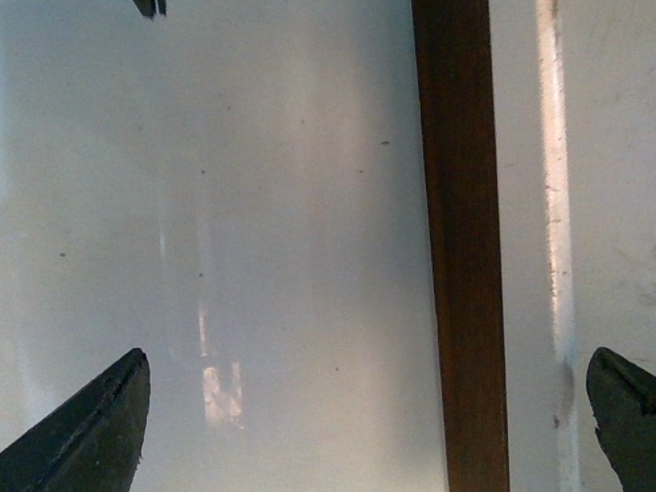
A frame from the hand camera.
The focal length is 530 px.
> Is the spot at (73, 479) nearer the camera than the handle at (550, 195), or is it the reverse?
spot at (73, 479)
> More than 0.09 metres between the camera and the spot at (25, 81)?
yes
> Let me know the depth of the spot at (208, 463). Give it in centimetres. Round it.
24
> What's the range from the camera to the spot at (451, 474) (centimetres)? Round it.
27
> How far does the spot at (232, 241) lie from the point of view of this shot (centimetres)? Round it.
25
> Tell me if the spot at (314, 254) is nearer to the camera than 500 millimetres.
yes
